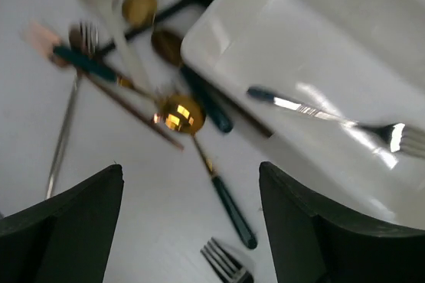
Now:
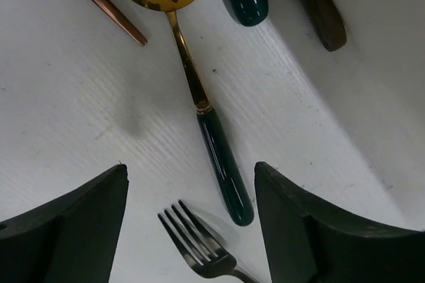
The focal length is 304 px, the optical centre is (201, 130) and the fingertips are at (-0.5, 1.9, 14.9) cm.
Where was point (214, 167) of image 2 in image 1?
[227, 209]
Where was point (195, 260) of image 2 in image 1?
[229, 281]
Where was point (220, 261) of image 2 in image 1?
[244, 281]
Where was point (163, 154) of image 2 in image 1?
[198, 206]
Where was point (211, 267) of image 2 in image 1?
out of view
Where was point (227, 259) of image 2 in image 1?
[248, 278]
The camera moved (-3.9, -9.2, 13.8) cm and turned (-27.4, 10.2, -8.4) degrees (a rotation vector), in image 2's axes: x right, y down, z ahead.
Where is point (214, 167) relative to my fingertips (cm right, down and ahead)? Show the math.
Match in image 1: (227, 209)
Lens distortion: small
Without the rotation = (227, 209) rotated by (27.4, -10.2, 8.4) degrees = (171, 60)
Disparity in y = 60 - 167 = -107 px
Pixels from centre = 60 - 130 = -70 px
Depth = (focal length * move down - pixels from centre * move ahead) / disparity = (304 * (-9.2) - (-70) * 13.8) / (-107) = (-2796.8 - (-966)) / (-107) = -1830.8 / (-107) = 17.1 cm
Right of the camera = (x - centre x) * depth / focal length = (214 - 201) * 17.1 / 304 = 0.7 cm
Down from the camera = (y - centre y) * depth / focal length = (167 - 130) * 17.1 / 304 = 2.1 cm
Offset = (right, down, depth) - fingertips = (0.7, 2.1, 17.1) - (-0.5, 1.9, 14.9) = (1.2, 0.2, 2.2) cm
Between the fingers? maybe
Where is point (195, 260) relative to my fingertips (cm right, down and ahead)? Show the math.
Match in image 1: (229, 281)
Lens distortion: small
Without the rotation = (229, 281) rotated by (27.4, -10.2, 8.4) degrees = (164, 124)
Disparity in y = 124 - 260 = -136 px
Pixels from centre = 124 - 130 = -6 px
Depth = (focal length * move down - pixels from centre * move ahead) / disparity = (304 * (-9.2) - (-6) * 13.8) / (-136) = (-2796.8 - (-82.8)) / (-136) = -2714 / (-136) = 20.0 cm
Right of the camera = (x - centre x) * depth / focal length = (195 - 201) * 20.0 / 304 = -0.4 cm
Down from the camera = (y - centre y) * depth / focal length = (260 - 130) * 20.0 / 304 = 8.6 cm
Offset = (right, down, depth) - fingertips = (-0.4, 8.6, 20.0) - (-0.5, 1.9, 14.9) = (0.1, 6.7, 5.1) cm
Between the fingers? no
